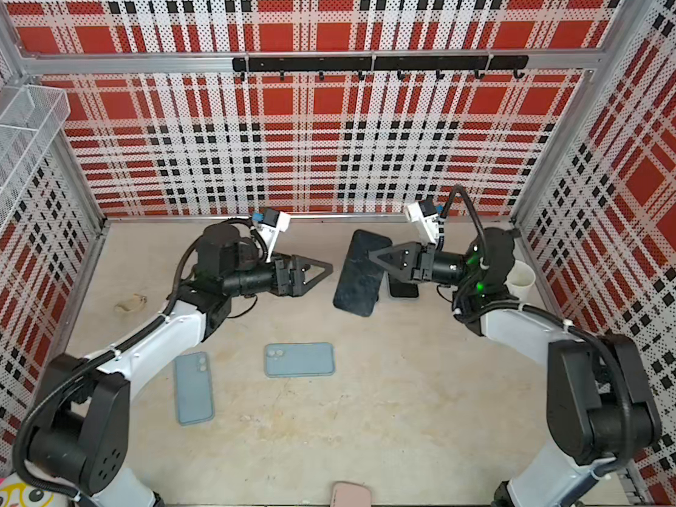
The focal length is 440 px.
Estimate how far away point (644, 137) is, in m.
0.838
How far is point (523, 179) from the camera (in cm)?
117.9
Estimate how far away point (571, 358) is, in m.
0.493
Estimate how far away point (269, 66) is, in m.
0.901
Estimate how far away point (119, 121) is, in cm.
104.2
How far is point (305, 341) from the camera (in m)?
0.984
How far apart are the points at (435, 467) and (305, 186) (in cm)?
74.8
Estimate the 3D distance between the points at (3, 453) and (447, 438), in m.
0.868
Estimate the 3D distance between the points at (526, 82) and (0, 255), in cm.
115.1
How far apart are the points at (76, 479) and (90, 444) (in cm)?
4.0
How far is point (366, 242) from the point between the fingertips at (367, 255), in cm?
2.4
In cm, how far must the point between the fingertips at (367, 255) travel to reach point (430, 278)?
11.6
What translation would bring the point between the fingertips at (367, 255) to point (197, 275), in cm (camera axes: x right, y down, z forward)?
-27.8, 3.1, -9.3
